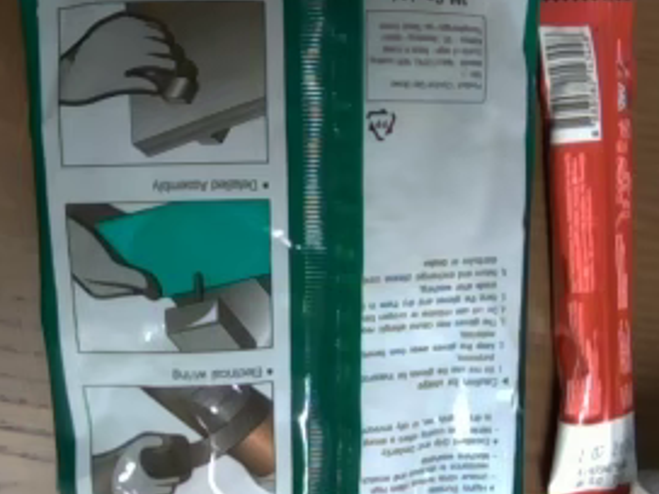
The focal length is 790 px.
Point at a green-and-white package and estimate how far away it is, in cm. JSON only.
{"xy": [284, 69], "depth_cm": 19.4}
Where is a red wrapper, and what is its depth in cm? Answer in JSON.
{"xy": [587, 23], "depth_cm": 22.0}
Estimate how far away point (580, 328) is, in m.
0.23
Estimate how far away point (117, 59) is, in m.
0.19
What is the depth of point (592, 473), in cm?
24.3
